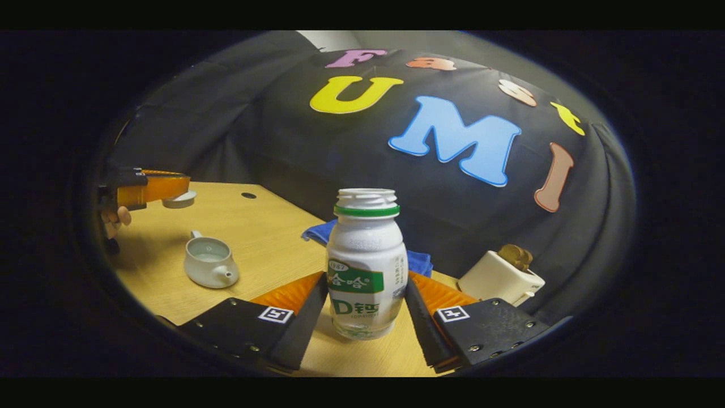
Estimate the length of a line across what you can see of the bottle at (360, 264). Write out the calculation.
Physical size: about 5.5 cm
Opposite edges: (327, 264), (408, 264)
Apparent size = 408 - 327 = 81 px
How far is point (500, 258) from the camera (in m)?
0.340
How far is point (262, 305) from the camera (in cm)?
7.9
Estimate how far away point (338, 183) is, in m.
0.576
